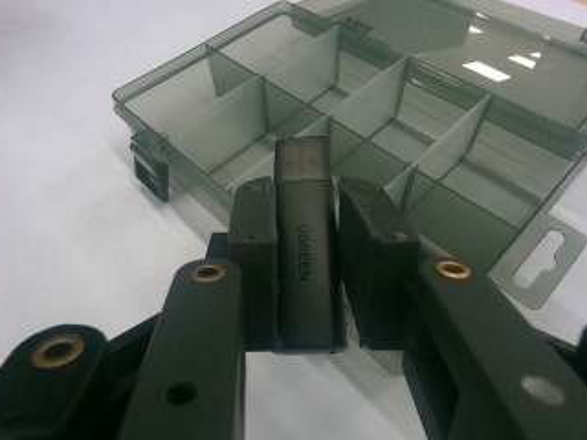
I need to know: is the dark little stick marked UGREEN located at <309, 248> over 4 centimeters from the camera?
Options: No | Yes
Yes
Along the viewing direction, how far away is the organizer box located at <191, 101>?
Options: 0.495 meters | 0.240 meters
0.240 meters
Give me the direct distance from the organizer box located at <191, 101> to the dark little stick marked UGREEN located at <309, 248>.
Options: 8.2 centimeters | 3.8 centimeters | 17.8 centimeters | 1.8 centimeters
17.8 centimeters
